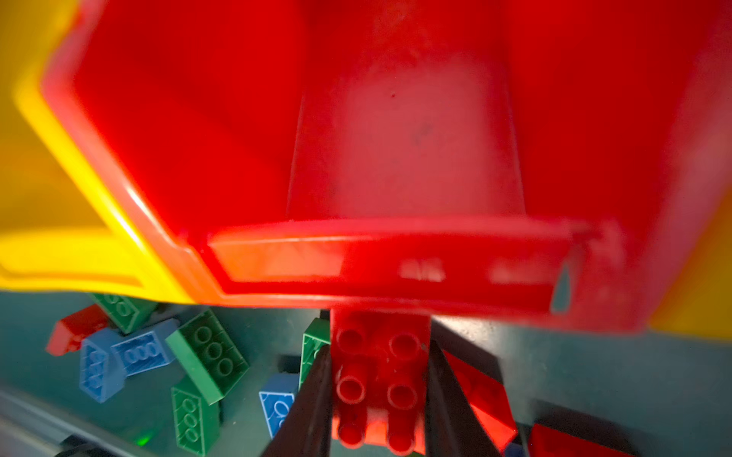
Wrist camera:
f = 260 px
depth from camera for the surface at (x=574, y=417)
Answer in centimeters.
16.8

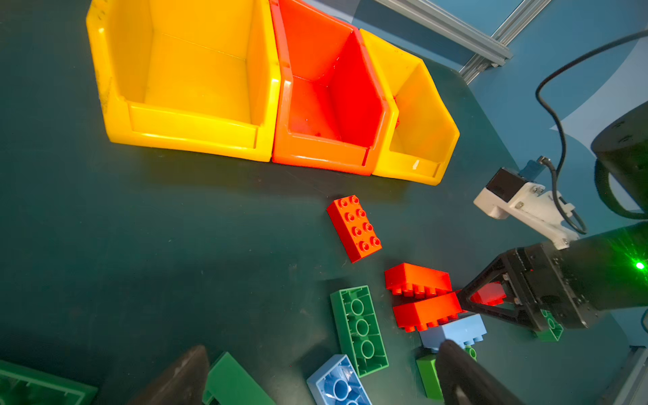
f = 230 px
depth from camera for the surface at (x=155, y=285)
Answer in centimeters.
16.2

